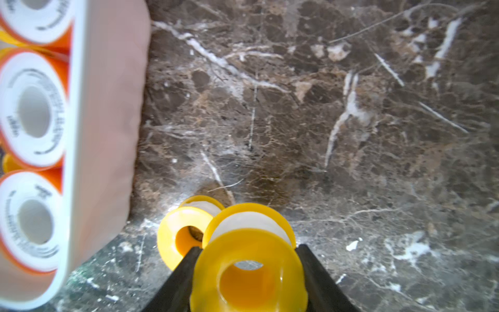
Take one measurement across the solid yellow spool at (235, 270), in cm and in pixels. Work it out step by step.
True span ≈ 4.7 cm
Edges: (194, 270), (303, 270)
Span in the image = 303 - 194 = 109 px
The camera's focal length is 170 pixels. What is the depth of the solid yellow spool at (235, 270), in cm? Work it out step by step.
Depth = focal length · true span / span in the image = 170 · 4.7 / 109 = 7.3 cm
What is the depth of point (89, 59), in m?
0.093
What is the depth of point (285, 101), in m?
0.143
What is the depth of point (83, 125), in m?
0.098
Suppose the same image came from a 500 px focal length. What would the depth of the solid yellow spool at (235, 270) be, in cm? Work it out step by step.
Depth = focal length · true span / span in the image = 500 · 4.7 / 109 = 21.6 cm
